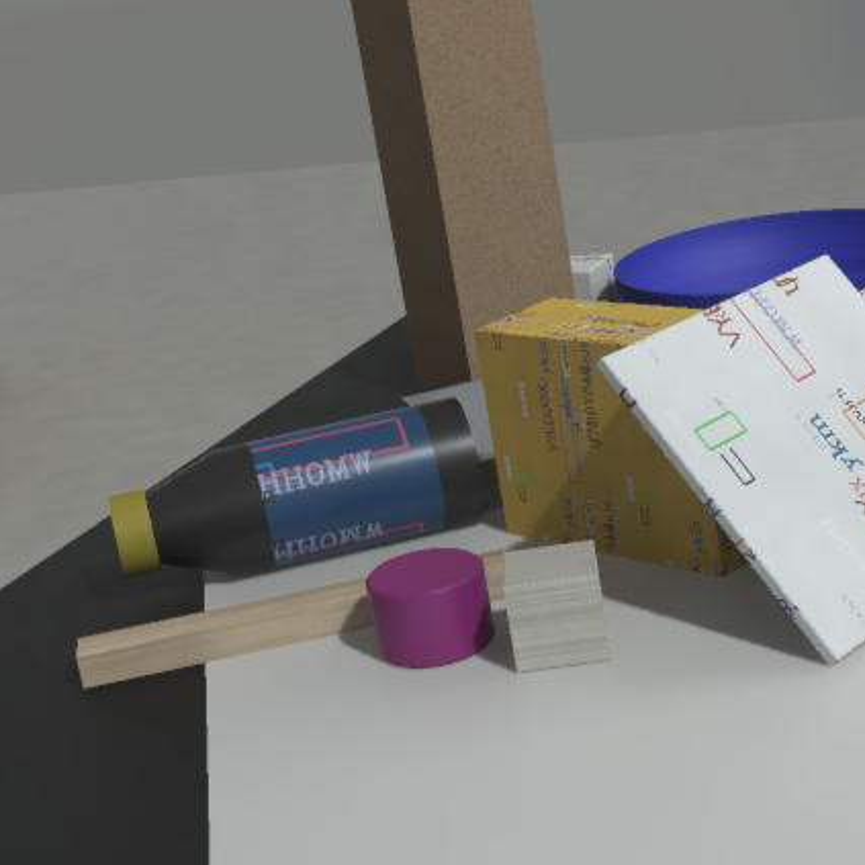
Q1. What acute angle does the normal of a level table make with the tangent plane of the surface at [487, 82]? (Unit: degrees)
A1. 0 deg

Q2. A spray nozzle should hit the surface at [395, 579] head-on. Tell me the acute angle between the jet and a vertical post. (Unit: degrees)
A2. 0 deg

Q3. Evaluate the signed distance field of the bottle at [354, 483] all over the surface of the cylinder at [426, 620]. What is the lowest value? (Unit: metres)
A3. 0.062 m

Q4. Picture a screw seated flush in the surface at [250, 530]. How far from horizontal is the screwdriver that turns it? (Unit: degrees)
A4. 2 deg

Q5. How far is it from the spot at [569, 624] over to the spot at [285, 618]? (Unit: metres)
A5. 0.104 m

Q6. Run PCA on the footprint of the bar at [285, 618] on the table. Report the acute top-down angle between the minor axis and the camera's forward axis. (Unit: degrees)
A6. 8 deg

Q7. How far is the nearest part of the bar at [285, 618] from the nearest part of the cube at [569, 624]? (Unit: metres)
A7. 0.031 m

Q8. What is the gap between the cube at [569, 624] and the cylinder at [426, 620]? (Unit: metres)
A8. 0.007 m

